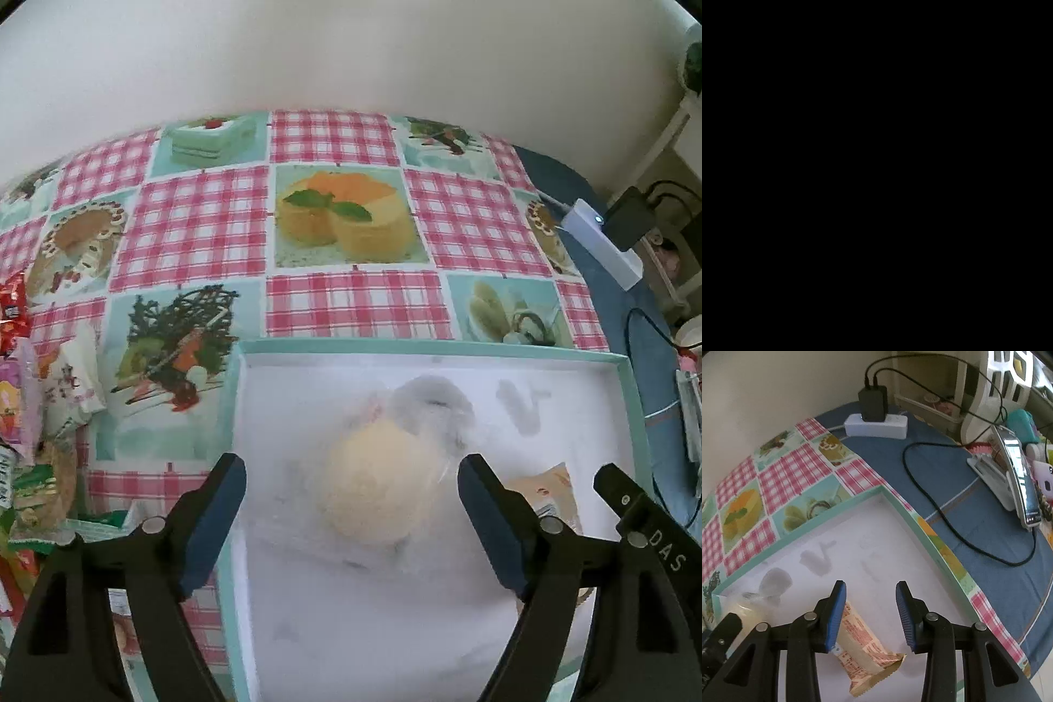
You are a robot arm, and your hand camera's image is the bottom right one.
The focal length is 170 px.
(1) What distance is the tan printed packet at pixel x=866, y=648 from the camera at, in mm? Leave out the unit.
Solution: 109
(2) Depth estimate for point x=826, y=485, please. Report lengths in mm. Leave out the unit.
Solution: 230
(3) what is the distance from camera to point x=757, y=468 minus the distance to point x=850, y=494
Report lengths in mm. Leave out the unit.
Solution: 44
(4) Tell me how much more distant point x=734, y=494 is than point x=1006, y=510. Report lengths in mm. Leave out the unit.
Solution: 46
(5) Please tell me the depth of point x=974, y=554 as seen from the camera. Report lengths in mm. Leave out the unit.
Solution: 173
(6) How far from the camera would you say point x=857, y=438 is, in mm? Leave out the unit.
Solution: 281
